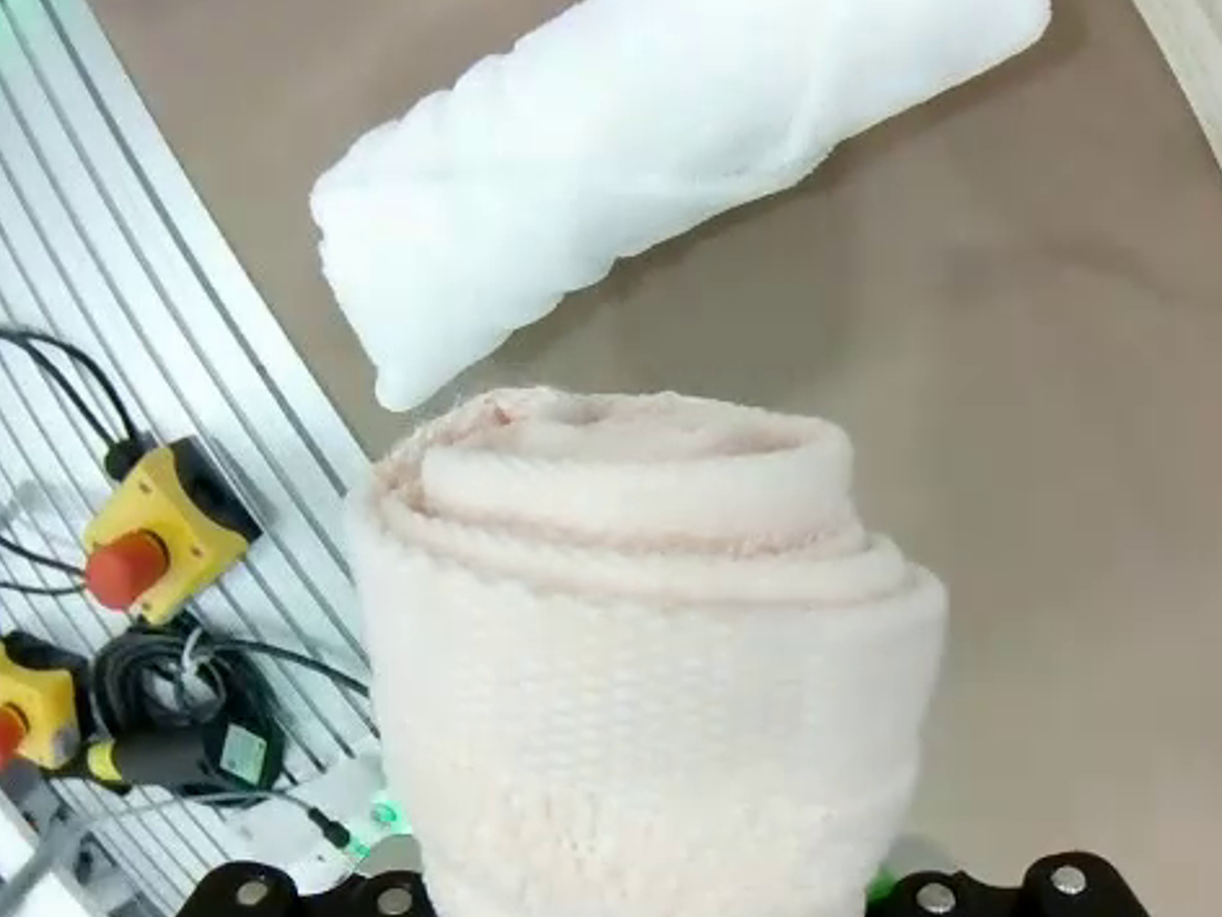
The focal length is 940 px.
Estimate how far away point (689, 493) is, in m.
0.09
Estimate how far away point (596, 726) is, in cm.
8.4
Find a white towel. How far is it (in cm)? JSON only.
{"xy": [651, 648], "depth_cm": 8.1}
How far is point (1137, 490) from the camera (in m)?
0.31
